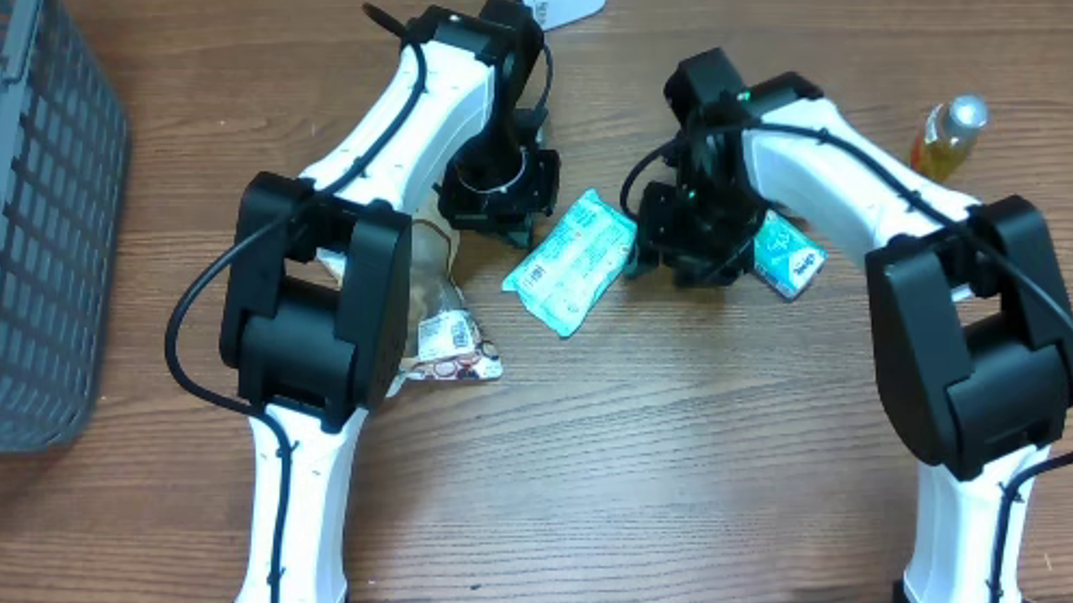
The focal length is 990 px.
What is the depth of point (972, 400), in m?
0.511
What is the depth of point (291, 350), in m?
0.556
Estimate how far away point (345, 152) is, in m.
0.579
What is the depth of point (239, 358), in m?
0.570
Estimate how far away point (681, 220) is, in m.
0.824
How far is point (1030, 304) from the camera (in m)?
0.511
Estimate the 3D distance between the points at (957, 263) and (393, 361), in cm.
32.5
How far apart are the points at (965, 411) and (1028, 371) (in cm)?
4.0
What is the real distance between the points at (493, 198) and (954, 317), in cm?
42.1
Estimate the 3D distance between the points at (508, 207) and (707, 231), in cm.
16.8
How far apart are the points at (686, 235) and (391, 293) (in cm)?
34.5
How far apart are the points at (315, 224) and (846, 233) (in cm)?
31.1
